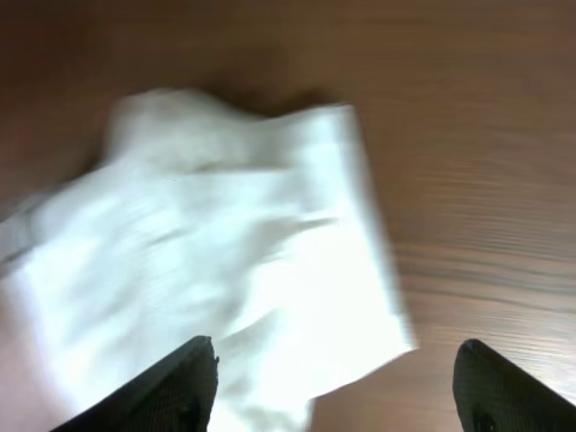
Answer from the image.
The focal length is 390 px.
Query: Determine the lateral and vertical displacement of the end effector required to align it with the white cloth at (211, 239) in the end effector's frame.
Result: 7.5 cm to the left, 4.0 cm down
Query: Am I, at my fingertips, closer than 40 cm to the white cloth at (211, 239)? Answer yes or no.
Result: yes
